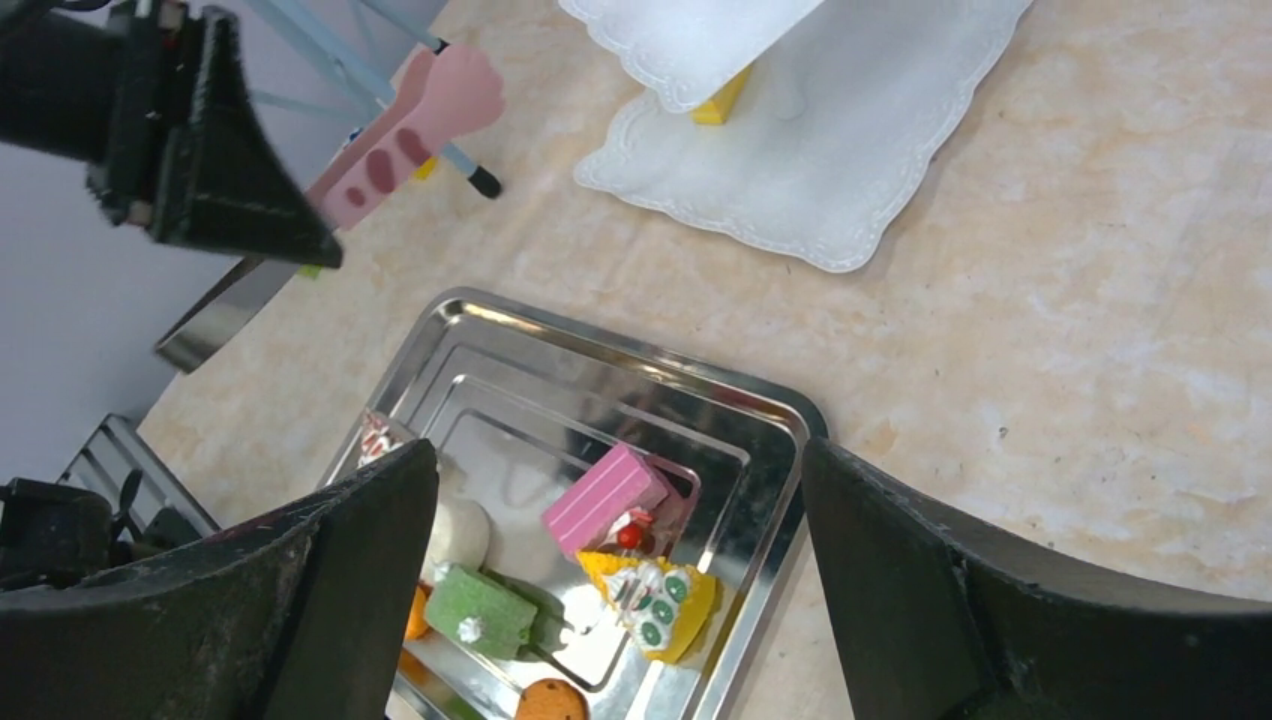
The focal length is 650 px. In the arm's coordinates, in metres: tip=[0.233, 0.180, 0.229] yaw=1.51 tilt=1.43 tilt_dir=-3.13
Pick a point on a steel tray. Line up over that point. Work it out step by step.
Steel tray: pixel (515, 383)
Going straight down, the gripper lands at: (811, 615)
Offset right in the picture ≈ -0.187 m
Offset up in the picture ≈ 0.171 m
Picture right, in the arm's axes = (cos(yaw), sin(yaw)) = (cos(1.51), sin(1.51)) = (0.061, 0.998)
Picture up, in the arm's axes = (-sin(yaw), cos(yaw)) = (-0.998, 0.061)
Move = offset right × picture right + offset up × picture up = -0.187 × (0.061, 0.998) + 0.171 × (-0.998, 0.061) = (-0.182, -0.176) m
Goal = tip + move = (0.233, 0.180) + (-0.182, -0.176) = (0.051, 0.004) m
Length of the move = √((-0.182)² + (-0.176)²) = 0.253 m
Lined up already (within 0.02 m)? 0.253 ≥ 0.02, so no
